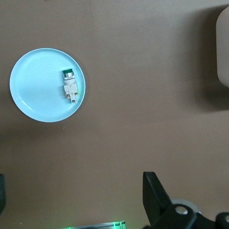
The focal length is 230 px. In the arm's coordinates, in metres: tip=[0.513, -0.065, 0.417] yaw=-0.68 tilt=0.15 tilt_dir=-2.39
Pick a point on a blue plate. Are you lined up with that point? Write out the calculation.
Blue plate: pixel (31, 94)
Where the gripper would land: (89, 74)
Error right in the image ≈ -0.146 m
Error up in the image ≈ -0.046 m
Image right, in the arm's axes = (cos(yaw), sin(yaw)) = (cos(-0.68), sin(-0.68)) = (0.778, -0.629)
Image up, in the arm's axes = (-sin(yaw), cos(yaw)) = (0.629, 0.778)
Move = error right × image right + error up × image up = -0.146 × (0.778, -0.629) + (-0.046) × (0.629, 0.778) = (-0.143, 0.056) m
New position = tip + move = (0.513, -0.065) + (-0.143, 0.056) = (0.370, -0.009) m
Length of the move = √((-0.143)² + 0.056²) = 0.154 m
Lined up (within 0.02 m)? 0.154 ≥ 0.02, so no
